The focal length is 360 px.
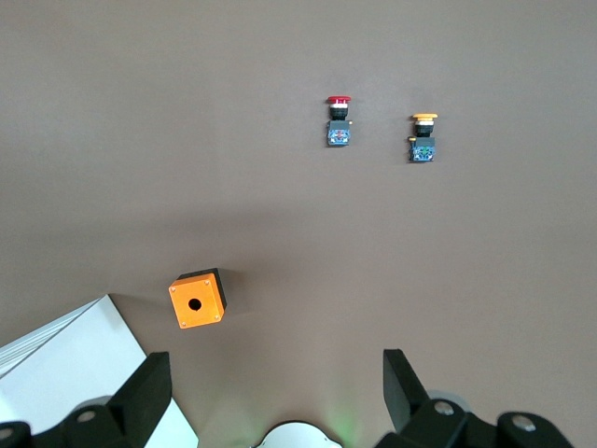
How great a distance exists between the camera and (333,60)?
584 mm

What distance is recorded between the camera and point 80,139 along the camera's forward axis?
0.606m

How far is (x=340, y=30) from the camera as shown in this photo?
57.4cm

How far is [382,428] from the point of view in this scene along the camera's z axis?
0.731 meters

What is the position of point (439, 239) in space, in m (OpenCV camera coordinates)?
(0.250, 0.025, 0.648)

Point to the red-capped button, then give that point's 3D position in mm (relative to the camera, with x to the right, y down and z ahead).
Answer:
(337, 122), at (59, -165, 579)

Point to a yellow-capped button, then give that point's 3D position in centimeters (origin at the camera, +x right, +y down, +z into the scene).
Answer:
(423, 139), at (20.0, -14.0, 58.5)

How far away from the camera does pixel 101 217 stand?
0.634 meters

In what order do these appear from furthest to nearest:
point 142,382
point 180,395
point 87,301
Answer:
1. point 180,395
2. point 87,301
3. point 142,382

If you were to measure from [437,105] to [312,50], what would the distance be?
0.741ft

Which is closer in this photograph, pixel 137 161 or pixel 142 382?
pixel 142 382

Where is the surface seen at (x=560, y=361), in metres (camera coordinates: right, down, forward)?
(0.509, 0.267, 0.702)

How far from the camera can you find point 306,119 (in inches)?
23.74

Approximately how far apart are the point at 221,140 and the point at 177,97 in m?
0.098

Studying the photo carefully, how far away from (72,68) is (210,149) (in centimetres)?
25.5

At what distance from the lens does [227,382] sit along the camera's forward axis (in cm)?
70.5

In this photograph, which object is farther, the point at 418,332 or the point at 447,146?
the point at 418,332

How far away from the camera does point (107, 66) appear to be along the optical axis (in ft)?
1.912

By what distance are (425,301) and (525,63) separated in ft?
1.437
